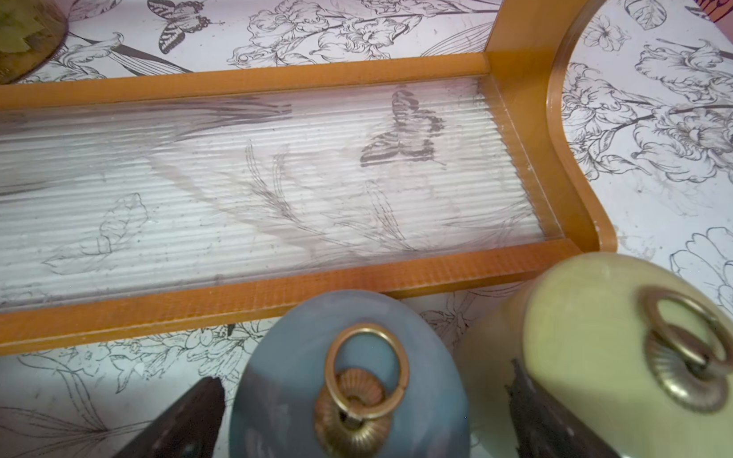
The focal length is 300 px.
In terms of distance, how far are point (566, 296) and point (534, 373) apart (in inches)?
1.11

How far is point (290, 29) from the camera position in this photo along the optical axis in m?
0.308

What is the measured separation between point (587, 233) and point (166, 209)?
0.273m

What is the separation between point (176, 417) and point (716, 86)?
1.552 ft

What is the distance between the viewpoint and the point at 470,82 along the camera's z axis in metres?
0.276

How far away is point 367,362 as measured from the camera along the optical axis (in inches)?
3.74

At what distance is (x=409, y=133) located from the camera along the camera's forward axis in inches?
9.78

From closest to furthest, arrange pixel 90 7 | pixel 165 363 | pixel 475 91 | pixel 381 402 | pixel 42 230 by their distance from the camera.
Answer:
1. pixel 381 402
2. pixel 165 363
3. pixel 42 230
4. pixel 475 91
5. pixel 90 7

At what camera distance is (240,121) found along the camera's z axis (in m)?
0.247

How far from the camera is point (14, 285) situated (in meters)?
0.184

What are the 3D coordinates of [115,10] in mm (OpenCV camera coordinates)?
(-267, -216, 312)

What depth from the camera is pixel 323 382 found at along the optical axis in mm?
91

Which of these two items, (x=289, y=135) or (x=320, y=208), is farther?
(x=289, y=135)

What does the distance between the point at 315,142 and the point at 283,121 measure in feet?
0.113

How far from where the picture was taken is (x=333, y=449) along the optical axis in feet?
0.275

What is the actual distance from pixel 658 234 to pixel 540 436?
0.708 feet

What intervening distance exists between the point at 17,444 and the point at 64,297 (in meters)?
0.070

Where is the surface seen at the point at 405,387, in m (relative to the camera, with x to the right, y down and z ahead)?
(0.012, 0.044, 0.091)

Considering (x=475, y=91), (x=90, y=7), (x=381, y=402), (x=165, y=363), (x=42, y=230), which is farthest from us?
(x=90, y=7)

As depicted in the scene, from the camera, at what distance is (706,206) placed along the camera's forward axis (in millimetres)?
228

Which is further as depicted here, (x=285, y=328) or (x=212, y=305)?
(x=212, y=305)

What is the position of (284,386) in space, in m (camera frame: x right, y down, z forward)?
(-0.025, 0.045, 0.093)

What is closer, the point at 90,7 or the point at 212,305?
the point at 212,305
